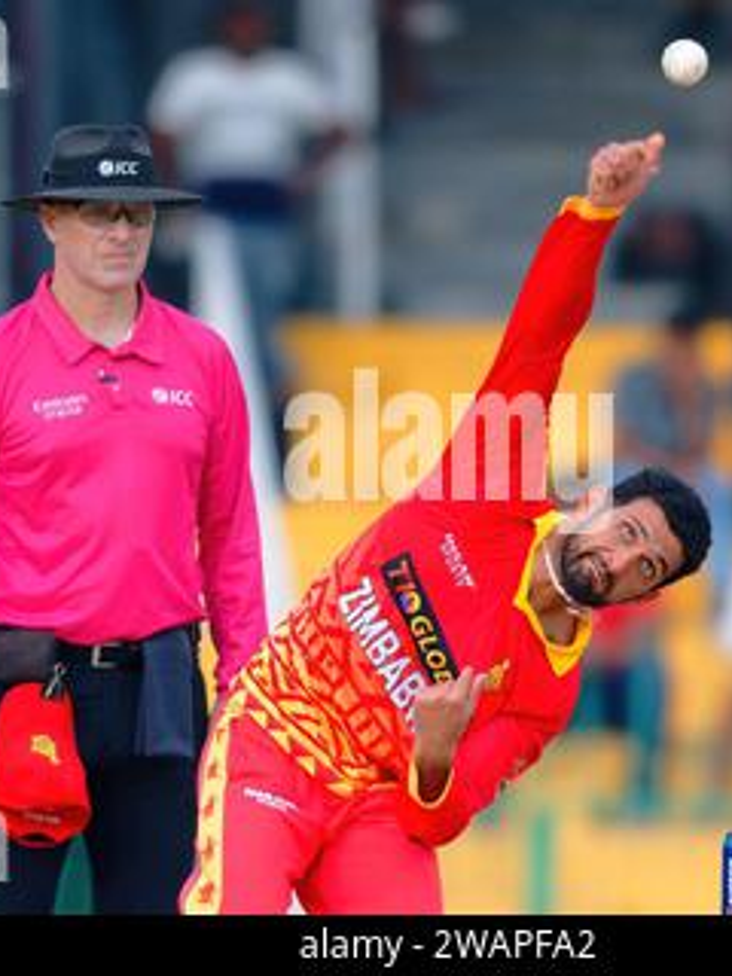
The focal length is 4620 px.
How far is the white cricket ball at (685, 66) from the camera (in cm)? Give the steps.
Edges: (686, 38), (686, 88)
True span: about 9.8 cm
Span in the image = 88 - 38 = 50 px
Distance from the camera = focal length * true span / span in the image = 4620 * 9.8 / 50 = 905.5 cm
